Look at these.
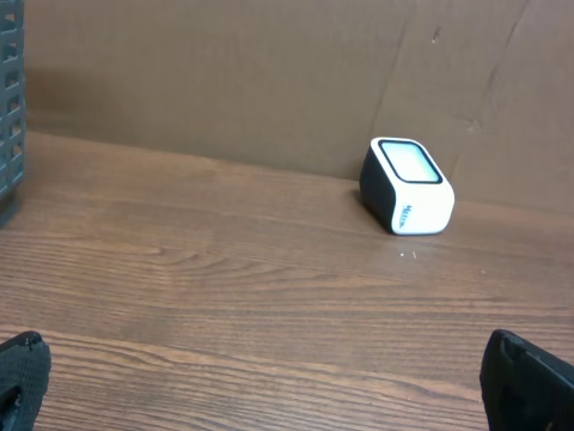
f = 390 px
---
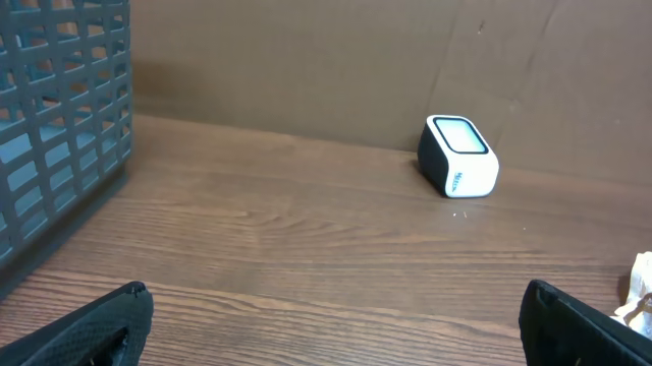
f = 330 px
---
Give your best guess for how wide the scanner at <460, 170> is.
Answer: 11.8 cm.
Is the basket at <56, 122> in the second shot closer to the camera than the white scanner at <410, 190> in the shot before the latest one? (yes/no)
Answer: Yes.
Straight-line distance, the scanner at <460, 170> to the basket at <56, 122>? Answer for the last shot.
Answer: 46.6 cm.
